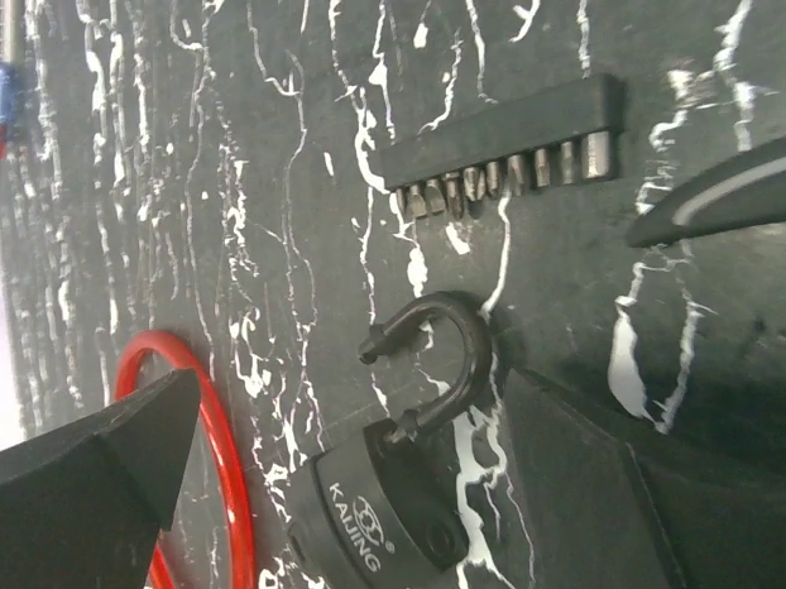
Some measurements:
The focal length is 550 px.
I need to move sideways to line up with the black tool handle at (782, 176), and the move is 87mm to the right.
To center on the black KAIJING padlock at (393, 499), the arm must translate right.
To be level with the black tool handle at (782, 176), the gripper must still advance 8mm.
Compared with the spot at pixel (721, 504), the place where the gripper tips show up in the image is higher.
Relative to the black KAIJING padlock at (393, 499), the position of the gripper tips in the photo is higher.
